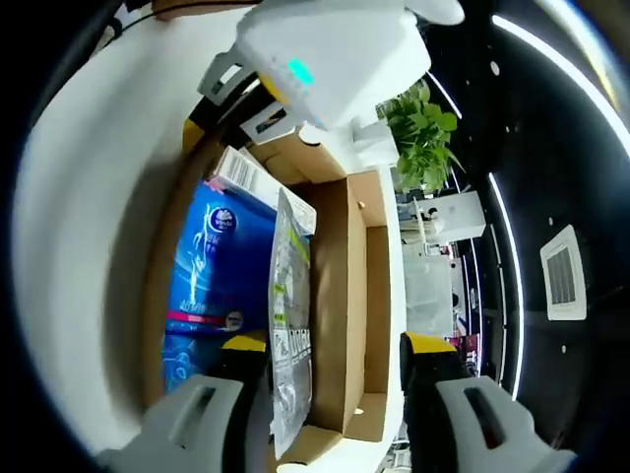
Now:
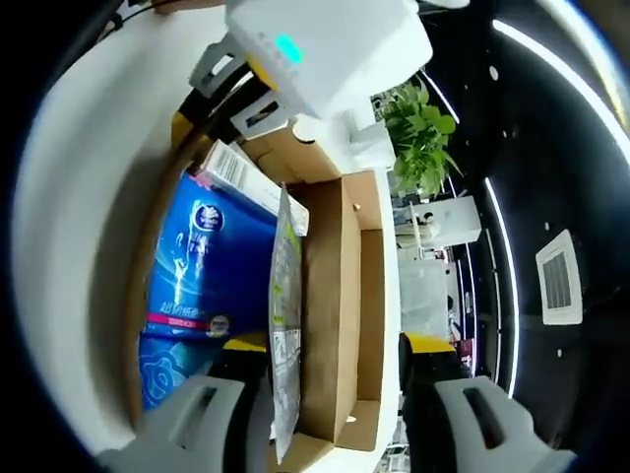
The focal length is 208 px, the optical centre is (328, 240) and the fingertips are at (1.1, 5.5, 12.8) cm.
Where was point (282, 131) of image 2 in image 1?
[289, 136]
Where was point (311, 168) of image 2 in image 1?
[317, 169]
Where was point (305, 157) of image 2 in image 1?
[311, 158]
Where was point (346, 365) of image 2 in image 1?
[353, 360]
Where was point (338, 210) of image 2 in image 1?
[344, 209]
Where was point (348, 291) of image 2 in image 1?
[355, 288]
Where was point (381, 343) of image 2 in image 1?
[387, 339]
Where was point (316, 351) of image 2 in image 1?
[326, 346]
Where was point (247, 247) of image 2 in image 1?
[258, 246]
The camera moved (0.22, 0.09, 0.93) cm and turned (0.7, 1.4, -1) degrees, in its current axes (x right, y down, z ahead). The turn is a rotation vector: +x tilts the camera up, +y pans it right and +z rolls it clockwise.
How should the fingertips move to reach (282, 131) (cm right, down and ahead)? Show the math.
Match in image 1: (289, 136)
Lens distortion: too large to triangulate
Estimated depth ≈ 17.4 cm
Right of the camera ≈ -4.4 cm
Down from the camera ≈ -10.4 cm
Offset = (right, down, depth) - fingertips = (-4.4, -10.4, 17.4) - (1.1, 5.5, 12.8) = (-5.5, -15.9, 4.6) cm
Between the fingers? no
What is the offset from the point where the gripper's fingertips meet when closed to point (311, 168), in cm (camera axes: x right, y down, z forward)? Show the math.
Match in image 1: (317, 169)
Lens distortion: small
With the camera's turn undone = (317, 169) rotated by (-0.7, -1.4, 1) degrees = (313, 171)
Disparity in y = 171 - 168 = 3 px, too small to triangulate
Estimated depth ≈ 22.8 cm
Right of the camera ≈ -1.9 cm
Down from the camera ≈ -8.2 cm
Offset = (right, down, depth) - fingertips = (-1.9, -8.2, 22.8) - (1.1, 5.5, 12.8) = (-3.0, -13.7, 10.0) cm
Between the fingers? no
